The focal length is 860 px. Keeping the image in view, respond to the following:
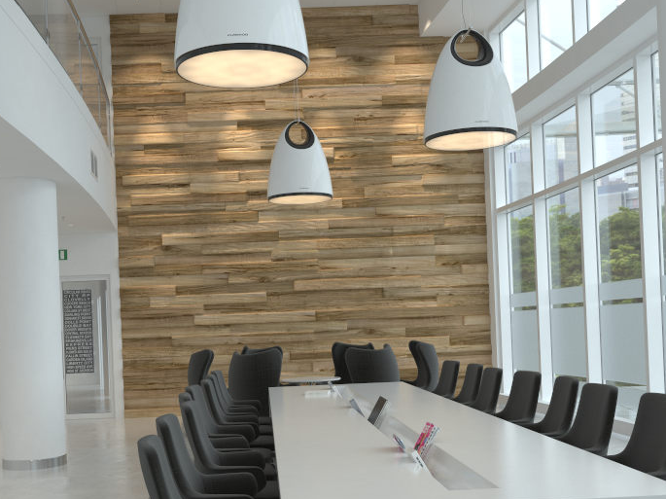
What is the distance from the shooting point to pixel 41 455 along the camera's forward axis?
8.89 m

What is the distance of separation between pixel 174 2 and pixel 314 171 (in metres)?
4.78

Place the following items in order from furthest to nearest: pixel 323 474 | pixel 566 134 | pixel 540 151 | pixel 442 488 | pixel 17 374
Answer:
1. pixel 540 151
2. pixel 566 134
3. pixel 17 374
4. pixel 323 474
5. pixel 442 488

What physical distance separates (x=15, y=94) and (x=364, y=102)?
8257 mm

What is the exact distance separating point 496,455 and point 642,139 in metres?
6.49

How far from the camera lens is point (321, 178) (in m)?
11.3

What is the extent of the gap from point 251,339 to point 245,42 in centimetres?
932

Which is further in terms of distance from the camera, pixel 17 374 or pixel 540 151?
pixel 540 151

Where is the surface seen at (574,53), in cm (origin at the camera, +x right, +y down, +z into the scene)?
(282, -229, 1044)

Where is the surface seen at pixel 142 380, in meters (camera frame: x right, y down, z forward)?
(-3.16, 2.17, 14.09)

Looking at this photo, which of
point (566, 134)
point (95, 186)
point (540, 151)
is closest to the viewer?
point (95, 186)

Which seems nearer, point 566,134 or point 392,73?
point 566,134

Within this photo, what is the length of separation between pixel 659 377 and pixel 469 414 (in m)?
4.36

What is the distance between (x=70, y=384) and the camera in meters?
14.1

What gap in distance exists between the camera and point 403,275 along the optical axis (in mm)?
14438

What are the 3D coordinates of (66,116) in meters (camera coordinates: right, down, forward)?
(-2.80, -1.39, 9.12)

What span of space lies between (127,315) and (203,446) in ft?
31.8

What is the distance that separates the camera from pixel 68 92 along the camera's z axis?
30.5ft

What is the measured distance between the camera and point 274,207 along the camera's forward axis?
14412mm

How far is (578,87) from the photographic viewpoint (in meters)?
11.2

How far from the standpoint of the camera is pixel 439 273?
570 inches

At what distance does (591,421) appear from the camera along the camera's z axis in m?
5.26

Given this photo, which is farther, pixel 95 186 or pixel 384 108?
pixel 384 108
